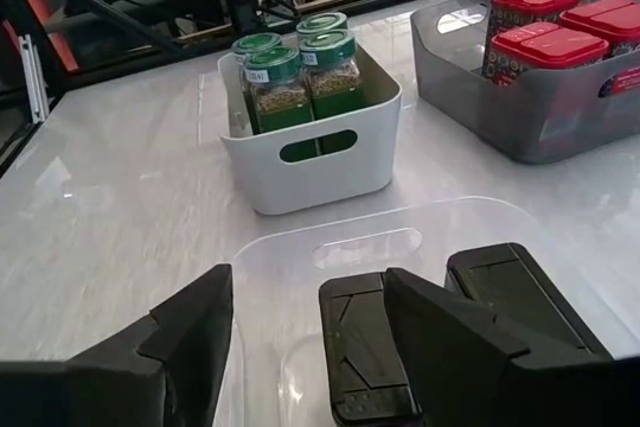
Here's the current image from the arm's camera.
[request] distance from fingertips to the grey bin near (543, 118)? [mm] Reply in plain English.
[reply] Straight-line range from the fingertips to the grey bin near (543, 118): 266 millimetres.
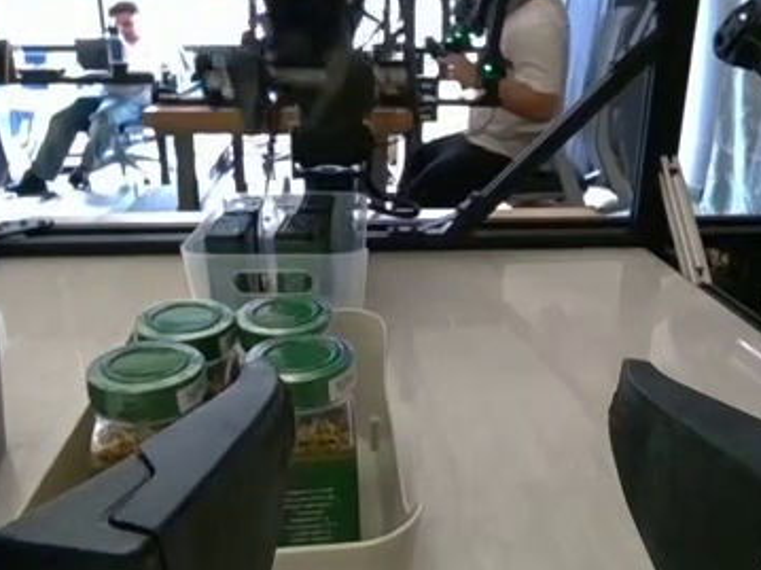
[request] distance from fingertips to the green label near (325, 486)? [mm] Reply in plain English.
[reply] Straight-line range from the fingertips to the green label near (325, 486): 193 millimetres.
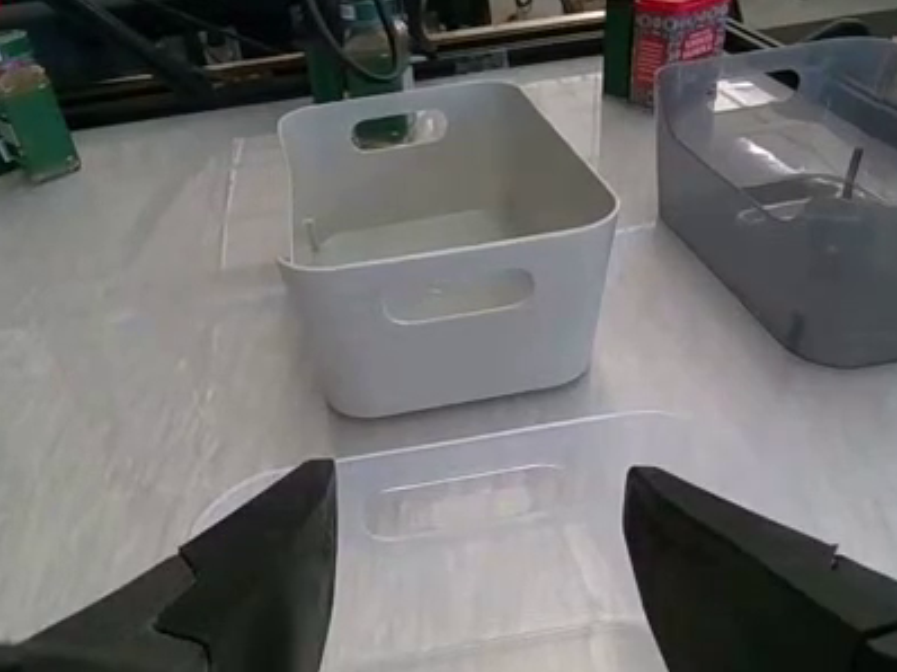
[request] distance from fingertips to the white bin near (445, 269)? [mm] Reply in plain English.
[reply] Straight-line range from the fingertips to the white bin near (445, 269): 175 millimetres.
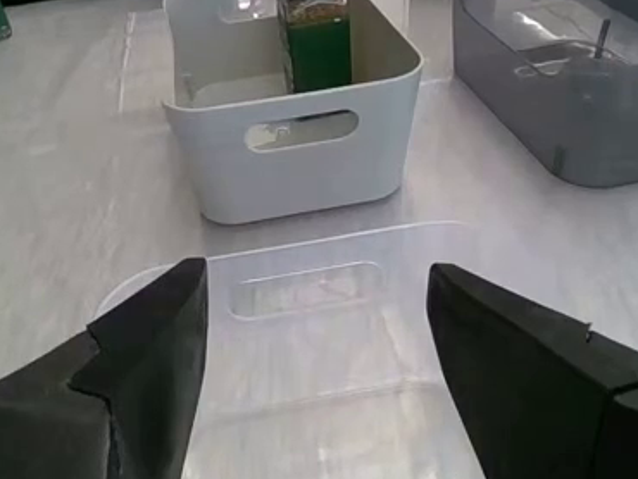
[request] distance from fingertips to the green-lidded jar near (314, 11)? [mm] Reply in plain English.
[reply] Straight-line range from the fingertips to the green-lidded jar near (314, 11): 278 millimetres.
